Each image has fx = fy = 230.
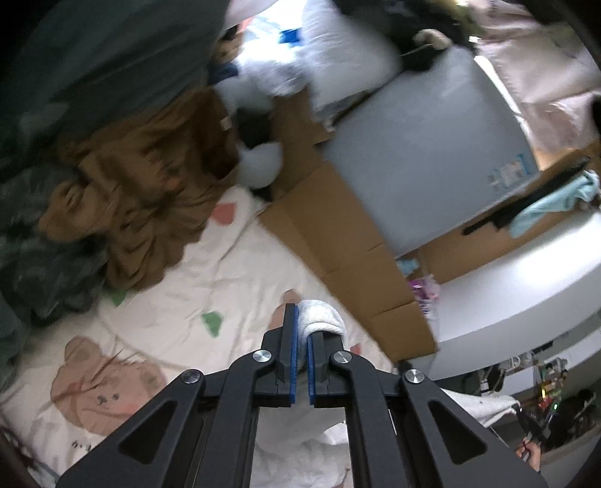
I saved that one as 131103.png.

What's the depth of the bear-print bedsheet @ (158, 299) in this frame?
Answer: 351 mm
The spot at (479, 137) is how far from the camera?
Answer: 416 mm
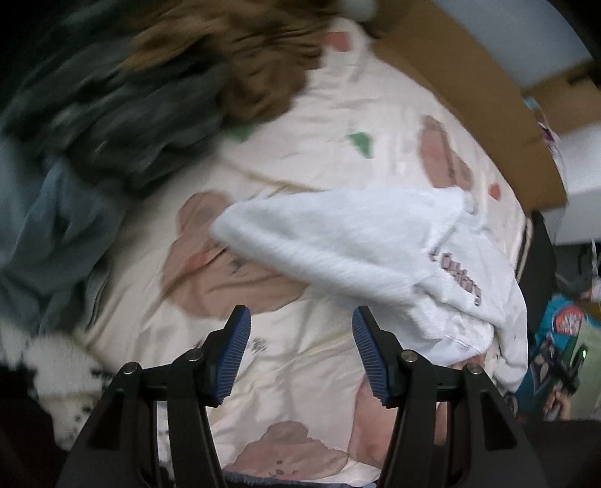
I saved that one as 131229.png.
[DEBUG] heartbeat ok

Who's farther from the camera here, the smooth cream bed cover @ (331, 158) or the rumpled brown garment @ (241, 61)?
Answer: the smooth cream bed cover
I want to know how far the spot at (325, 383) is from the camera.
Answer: 304 mm
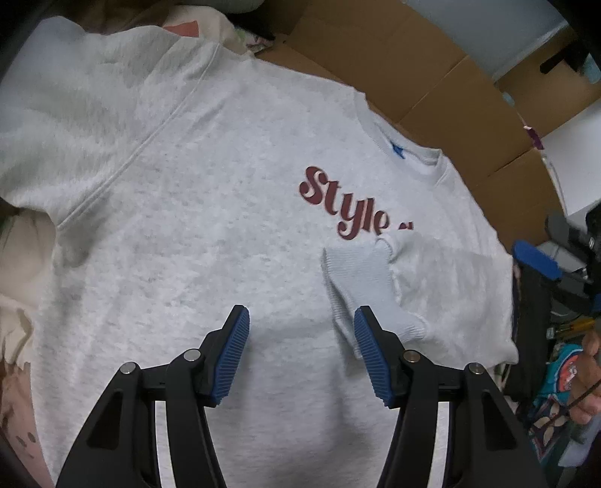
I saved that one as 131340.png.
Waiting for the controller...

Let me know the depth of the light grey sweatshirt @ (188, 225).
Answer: 143 mm
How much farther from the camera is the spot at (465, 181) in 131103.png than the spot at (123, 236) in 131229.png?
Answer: 252 mm
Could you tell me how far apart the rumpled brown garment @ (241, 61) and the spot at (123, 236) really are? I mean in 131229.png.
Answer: 276 mm
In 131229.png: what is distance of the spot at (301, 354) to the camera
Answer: 294 mm
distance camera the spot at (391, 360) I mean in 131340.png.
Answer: 74 mm
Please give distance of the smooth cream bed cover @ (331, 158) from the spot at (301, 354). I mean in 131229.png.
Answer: 285 mm
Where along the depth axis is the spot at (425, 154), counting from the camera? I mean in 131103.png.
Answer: 514 mm
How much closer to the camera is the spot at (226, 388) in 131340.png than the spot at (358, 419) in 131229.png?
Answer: 236 mm
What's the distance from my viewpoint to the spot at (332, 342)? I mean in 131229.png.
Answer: 307 mm
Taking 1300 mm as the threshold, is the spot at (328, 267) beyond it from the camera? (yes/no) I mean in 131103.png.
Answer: no
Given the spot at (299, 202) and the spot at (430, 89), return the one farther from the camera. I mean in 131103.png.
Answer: the spot at (299, 202)
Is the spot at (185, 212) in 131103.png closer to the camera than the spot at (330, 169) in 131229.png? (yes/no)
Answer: no
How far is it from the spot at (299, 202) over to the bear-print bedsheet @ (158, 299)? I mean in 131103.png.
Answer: 505 mm
